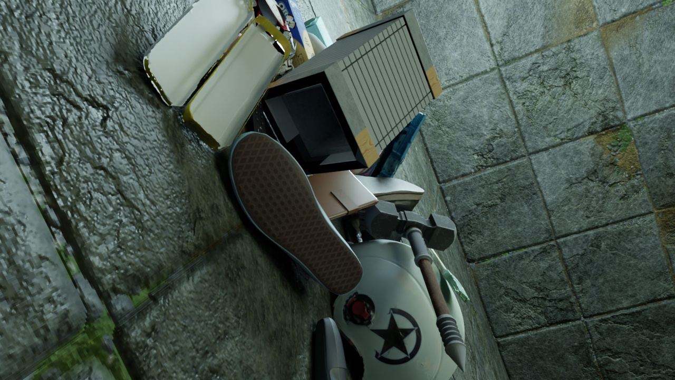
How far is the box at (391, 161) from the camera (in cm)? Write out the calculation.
Opposite edges: (425, 114), (359, 181)
True size ≈ 18.6 cm
Size in the image = √((425 - 359)² + (181 - 114)²) = 94 px
Focal length ≈ 480 px
Distance = focal length · true size / size in the image = 480 · 18.6 / 94 = 95.0 cm
